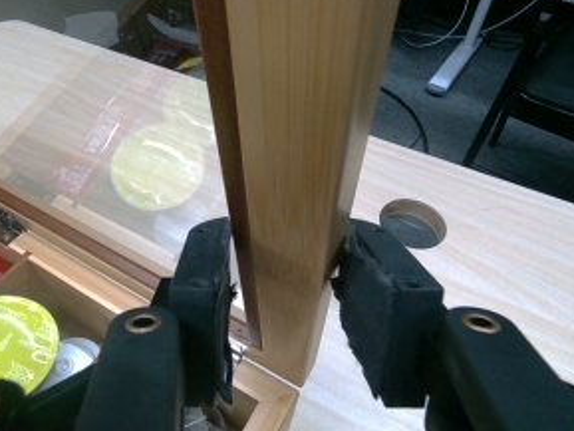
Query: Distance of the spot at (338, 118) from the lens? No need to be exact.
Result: 6 centimeters
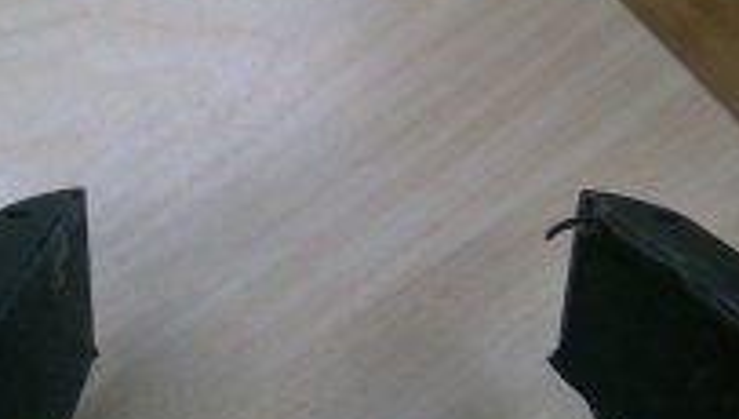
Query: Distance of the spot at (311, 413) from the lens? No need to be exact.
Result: 11 centimeters
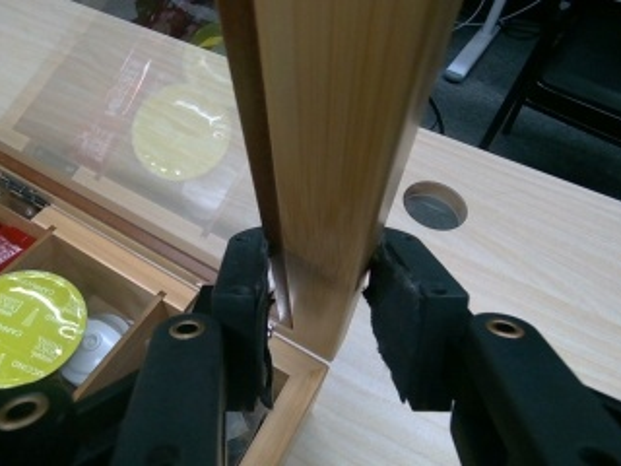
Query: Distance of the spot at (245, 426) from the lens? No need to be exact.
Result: 17 centimeters
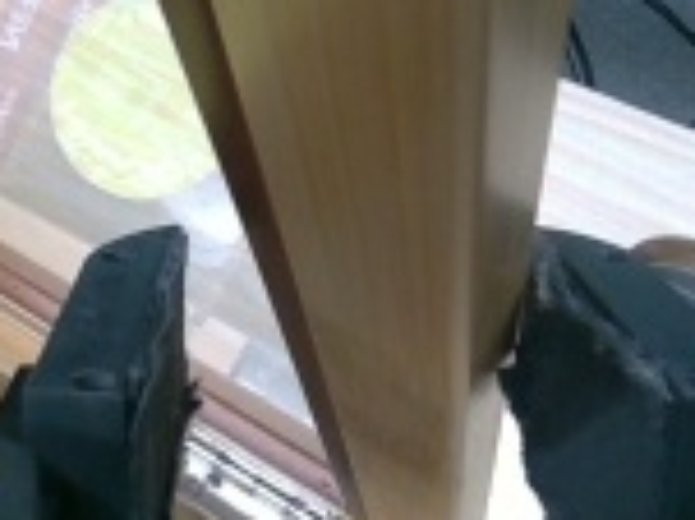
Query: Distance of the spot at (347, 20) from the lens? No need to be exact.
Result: 6 centimeters
